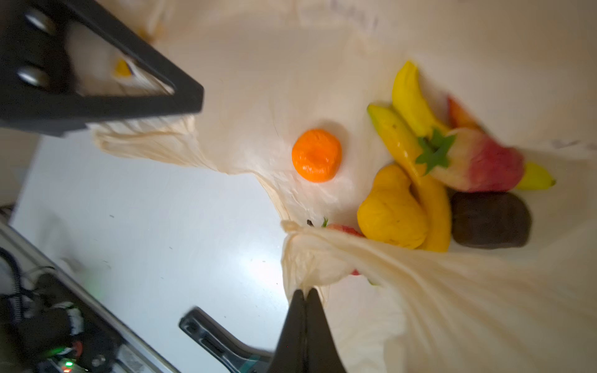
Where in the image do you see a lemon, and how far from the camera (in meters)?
[535,177], 0.186 meters

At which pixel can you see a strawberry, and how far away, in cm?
(478,162), 18.0 cm

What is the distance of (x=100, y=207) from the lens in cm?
34.1

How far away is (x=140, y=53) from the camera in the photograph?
0.124 m

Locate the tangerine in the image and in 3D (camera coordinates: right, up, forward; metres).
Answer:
[316,154], at (0.017, 0.030, 0.240)

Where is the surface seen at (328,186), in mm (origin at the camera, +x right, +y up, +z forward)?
(34, -3, 262)

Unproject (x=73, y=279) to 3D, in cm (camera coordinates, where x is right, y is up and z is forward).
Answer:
(-37.5, -14.7, 34.4)

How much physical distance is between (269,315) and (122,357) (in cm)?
24.9

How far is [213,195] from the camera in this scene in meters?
0.298

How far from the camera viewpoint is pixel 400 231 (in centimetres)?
19.4

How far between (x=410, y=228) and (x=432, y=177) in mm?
53

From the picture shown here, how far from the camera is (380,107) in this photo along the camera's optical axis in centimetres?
22.3

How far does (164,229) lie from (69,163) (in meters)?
0.228

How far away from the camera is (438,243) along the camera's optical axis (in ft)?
0.663

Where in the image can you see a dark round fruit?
(489,219)

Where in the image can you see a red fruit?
(343, 228)

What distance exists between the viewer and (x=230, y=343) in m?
0.274

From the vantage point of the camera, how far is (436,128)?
20.1 centimetres

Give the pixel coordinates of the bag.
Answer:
(291, 58)

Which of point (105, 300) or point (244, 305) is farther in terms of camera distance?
point (105, 300)

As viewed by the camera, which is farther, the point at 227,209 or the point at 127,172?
the point at 127,172

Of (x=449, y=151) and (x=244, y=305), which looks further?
(x=244, y=305)

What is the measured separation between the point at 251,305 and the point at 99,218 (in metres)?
0.289
